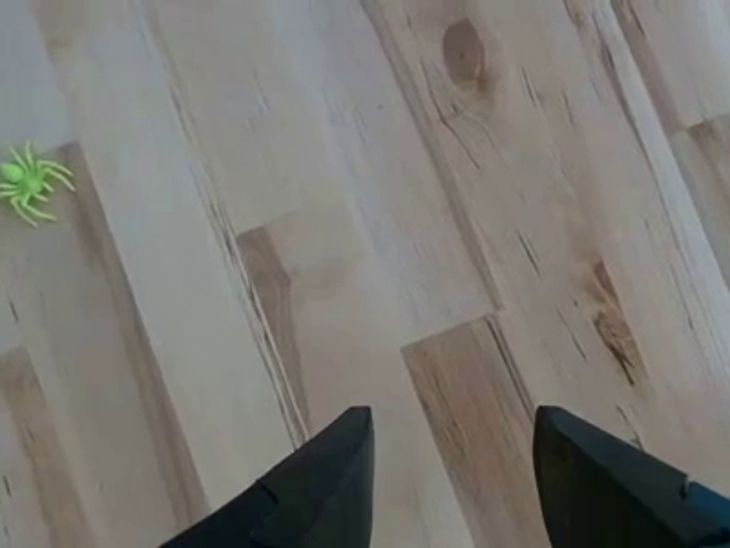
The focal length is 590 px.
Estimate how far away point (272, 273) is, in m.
0.230
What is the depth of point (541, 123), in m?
0.239
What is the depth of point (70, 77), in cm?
23.1
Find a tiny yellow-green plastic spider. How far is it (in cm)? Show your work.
Position in the image: (28, 172)
Endpoints: (14, 210), (47, 161)
Size in the image = √((47 − 14)² + (210 − 161)²) = 59 px
Physical size ≈ 2.2 cm
Depth = focal length × physical size / size in the image = 590 × 2.2 / 59 = 22.0 cm
